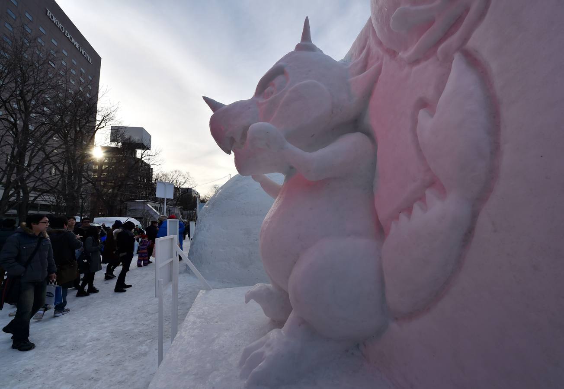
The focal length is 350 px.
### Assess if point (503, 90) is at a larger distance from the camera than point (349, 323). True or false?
False

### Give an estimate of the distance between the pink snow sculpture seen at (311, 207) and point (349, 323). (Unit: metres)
0.72 meters

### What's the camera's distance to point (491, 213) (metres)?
1.43 meters

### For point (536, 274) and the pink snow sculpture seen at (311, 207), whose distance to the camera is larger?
The pink snow sculpture seen at (311, 207)

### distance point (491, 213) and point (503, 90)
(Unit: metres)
0.50 meters

